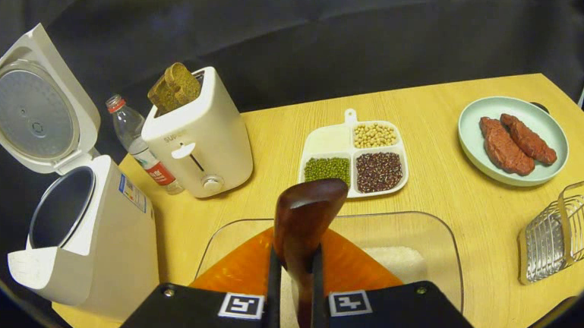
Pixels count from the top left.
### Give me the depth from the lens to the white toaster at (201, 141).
31.0 cm.

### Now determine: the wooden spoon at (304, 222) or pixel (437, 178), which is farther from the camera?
Pixel (437, 178).

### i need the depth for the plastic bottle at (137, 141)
32.6 cm.

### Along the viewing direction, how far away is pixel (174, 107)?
32.1 cm.

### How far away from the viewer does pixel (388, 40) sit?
46.2 cm.

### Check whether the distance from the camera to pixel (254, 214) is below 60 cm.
Yes.

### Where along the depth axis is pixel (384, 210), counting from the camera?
29.4 cm.

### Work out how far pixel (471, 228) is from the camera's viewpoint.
22.7 cm.

